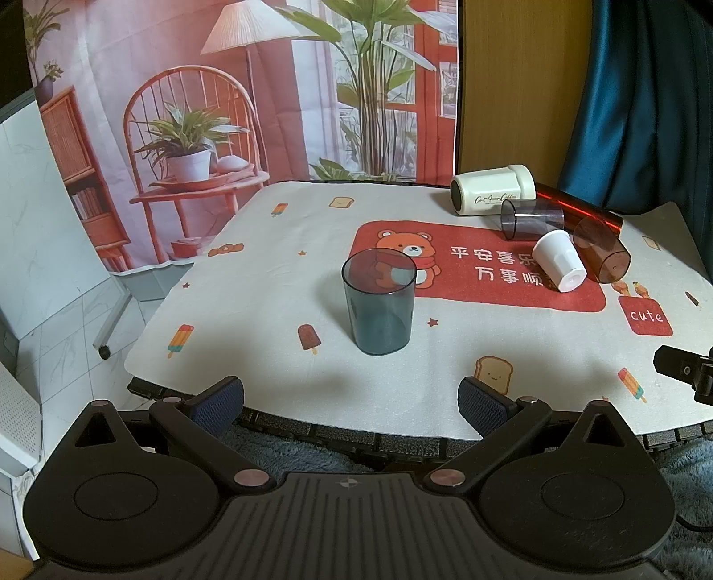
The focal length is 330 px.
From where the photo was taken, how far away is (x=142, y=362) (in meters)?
0.346

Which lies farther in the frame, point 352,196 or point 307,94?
point 307,94

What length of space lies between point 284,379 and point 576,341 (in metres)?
0.338

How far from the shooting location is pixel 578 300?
1.227ft

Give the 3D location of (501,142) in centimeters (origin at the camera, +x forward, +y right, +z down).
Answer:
(65.3, 35.1, -36.7)

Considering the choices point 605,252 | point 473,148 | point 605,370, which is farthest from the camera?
point 473,148

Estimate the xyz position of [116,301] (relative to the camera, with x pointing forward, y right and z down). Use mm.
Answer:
(1192, -1016, 2)

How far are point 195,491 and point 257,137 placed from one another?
855 mm

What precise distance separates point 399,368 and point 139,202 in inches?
37.14

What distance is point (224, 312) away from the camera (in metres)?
0.402

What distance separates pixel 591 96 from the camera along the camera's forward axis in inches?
15.80

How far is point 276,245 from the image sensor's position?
505 millimetres

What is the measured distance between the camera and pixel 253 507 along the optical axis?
50mm

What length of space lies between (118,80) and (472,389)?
1007 millimetres

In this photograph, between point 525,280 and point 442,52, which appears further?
point 442,52

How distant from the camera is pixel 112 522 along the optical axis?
3.7cm

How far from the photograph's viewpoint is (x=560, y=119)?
0.504m

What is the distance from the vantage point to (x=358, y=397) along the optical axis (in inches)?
12.16

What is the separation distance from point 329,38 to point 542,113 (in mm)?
492

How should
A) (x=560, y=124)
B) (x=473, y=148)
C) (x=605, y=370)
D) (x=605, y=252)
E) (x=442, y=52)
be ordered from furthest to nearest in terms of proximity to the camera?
(x=473, y=148) → (x=442, y=52) → (x=560, y=124) → (x=605, y=252) → (x=605, y=370)

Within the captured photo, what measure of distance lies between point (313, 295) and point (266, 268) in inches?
3.78

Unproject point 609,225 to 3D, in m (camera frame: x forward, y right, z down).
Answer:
(0.413, 0.425, -0.123)

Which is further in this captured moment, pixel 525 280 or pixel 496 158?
pixel 496 158
